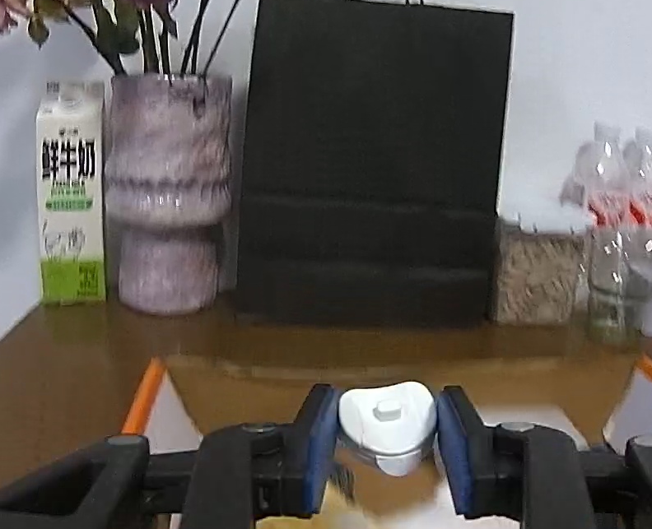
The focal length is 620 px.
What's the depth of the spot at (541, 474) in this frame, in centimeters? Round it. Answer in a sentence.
The spot at (541, 474) is at a depth of 8 cm.

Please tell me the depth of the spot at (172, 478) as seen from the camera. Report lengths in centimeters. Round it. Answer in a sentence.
Along the camera's viewing axis, the spot at (172, 478) is 9 cm out.

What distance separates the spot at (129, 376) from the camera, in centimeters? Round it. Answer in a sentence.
The z-distance from the camera to the spot at (129, 376) is 49 cm.

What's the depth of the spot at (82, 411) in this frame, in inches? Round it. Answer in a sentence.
From the viewpoint of this photo, the spot at (82, 411) is 17 in away.

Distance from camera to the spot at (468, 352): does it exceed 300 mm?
yes

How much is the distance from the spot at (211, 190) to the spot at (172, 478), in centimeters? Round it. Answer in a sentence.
The 3D distance between the spot at (211, 190) and the spot at (172, 478) comes to 53 cm.

